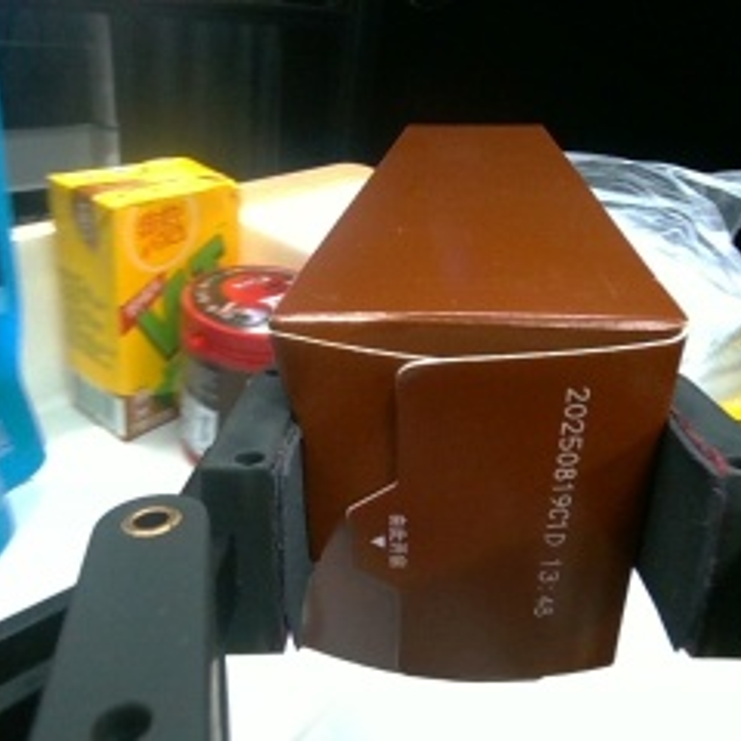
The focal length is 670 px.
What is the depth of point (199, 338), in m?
0.251
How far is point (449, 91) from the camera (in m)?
1.389
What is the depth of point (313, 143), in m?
1.604
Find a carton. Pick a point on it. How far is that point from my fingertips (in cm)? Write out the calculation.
Where the fingertips would meet: at (456, 416), depth ≈ 11.4 cm
Carton: at (477, 384), depth ≈ 7.6 cm
Forward = object depth - fingertip depth = 7.6 - 11.4 = -3.8 cm
Right of the fingertips ≈ -0.1 cm
Down from the fingertips ≈ -0.6 cm
Total distance = √(forward² + right² + down²) = √((-3.8)² + (-0.1)² + (-0.6)²) = 3.8 cm
